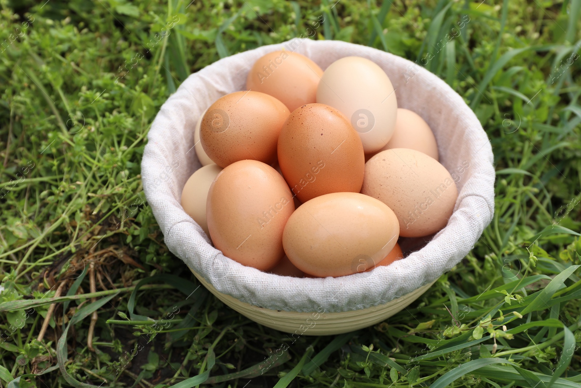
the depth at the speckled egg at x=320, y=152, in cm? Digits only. 31.6
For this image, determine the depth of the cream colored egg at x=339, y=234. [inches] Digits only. 11.5
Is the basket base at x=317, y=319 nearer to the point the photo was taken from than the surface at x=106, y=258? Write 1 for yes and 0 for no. 1
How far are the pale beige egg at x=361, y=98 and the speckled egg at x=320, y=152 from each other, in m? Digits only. 0.050
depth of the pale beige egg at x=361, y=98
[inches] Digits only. 13.6
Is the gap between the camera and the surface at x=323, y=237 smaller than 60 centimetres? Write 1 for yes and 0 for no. 1
